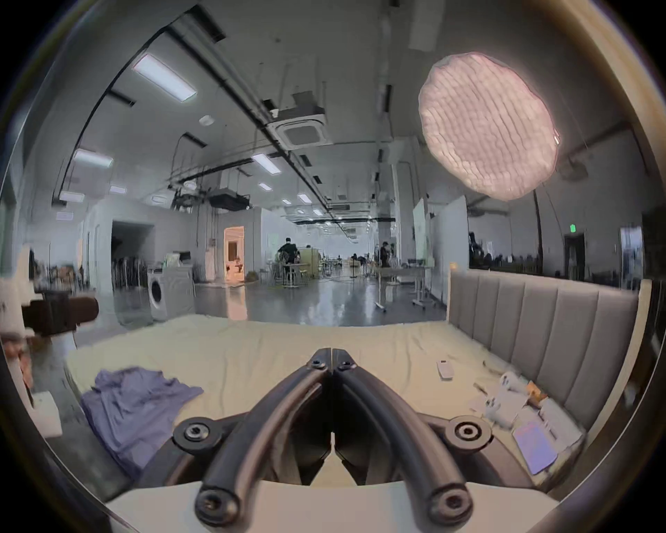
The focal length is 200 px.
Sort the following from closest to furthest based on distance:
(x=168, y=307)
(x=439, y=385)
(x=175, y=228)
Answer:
1. (x=439, y=385)
2. (x=168, y=307)
3. (x=175, y=228)

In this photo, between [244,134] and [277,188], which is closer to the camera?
[244,134]

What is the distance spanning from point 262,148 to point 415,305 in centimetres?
582.3

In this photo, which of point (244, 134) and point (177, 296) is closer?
point (177, 296)

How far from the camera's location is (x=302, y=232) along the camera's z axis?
805.8cm

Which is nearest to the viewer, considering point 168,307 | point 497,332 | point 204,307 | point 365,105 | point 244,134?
point 497,332

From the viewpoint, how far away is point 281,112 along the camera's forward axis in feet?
9.006

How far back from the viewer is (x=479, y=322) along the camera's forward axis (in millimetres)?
764

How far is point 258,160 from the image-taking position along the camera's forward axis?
4.259 meters

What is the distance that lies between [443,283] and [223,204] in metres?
7.761

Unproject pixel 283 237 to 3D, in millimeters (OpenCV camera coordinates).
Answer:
(-2079, -1197, 7973)

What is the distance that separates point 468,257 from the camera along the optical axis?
2.338 metres

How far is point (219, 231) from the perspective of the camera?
7.403m

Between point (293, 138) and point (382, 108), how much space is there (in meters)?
2.334

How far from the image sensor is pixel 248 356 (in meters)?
0.758

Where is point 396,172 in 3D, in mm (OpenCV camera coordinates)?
(2169, -3181, 5991)

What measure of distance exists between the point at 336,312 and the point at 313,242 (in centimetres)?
500.4

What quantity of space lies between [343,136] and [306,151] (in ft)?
5.499

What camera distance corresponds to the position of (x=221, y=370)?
616mm

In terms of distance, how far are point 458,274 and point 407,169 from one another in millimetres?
6197

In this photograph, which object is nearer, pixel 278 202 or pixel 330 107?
pixel 330 107

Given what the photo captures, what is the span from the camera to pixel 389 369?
0.686m

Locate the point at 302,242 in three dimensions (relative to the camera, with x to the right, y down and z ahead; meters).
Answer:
(-1.254, -1.008, 8.076)
